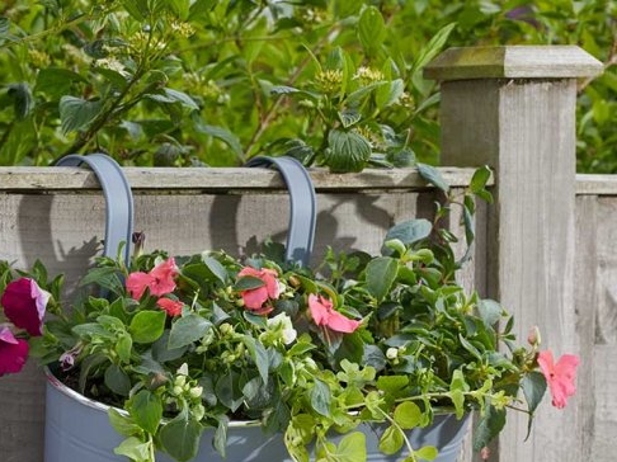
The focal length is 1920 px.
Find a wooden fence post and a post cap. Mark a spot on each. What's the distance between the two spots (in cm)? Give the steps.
Wooden fence post: pixel (544, 296), depth: about 157.0 cm
Post cap: pixel (513, 62), depth: about 151.9 cm
Offset across the image: about 18.6 cm
Depth offset = 157.0 - 151.9 = 5.1 cm
Total distance = sqrt(offset across the image^2 + depth offset^2) = sqrt(18.6^2 + 5.1^2) = 19.3 cm
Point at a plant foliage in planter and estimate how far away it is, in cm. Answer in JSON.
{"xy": [278, 359], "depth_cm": 130.6}
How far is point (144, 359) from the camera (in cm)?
131.4
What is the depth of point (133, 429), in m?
1.285
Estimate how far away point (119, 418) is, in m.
1.287
